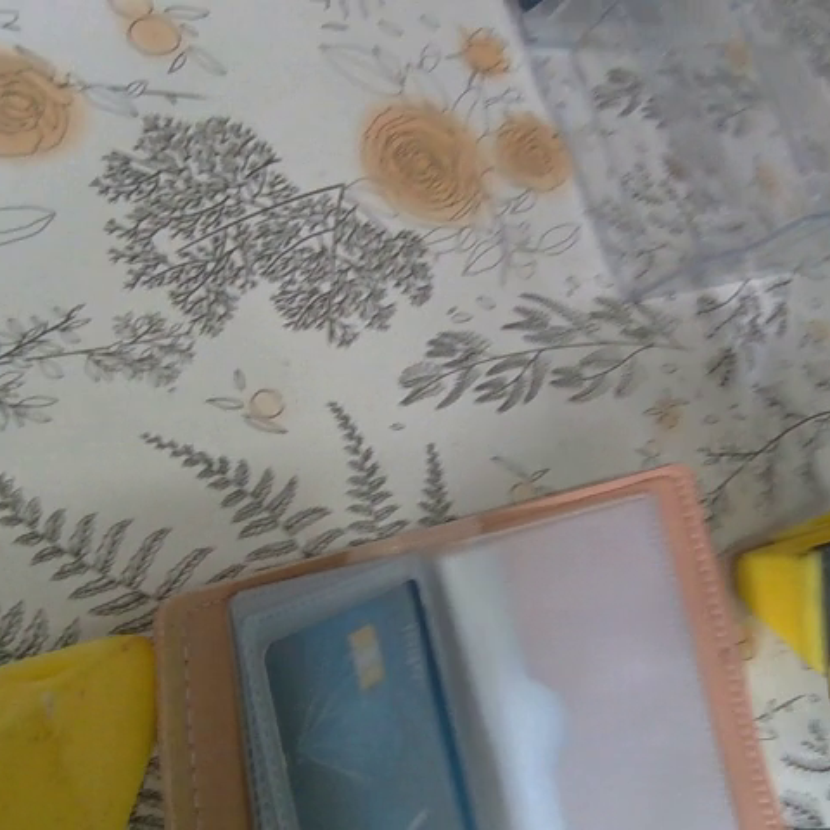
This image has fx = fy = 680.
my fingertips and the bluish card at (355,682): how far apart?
0.034 m.
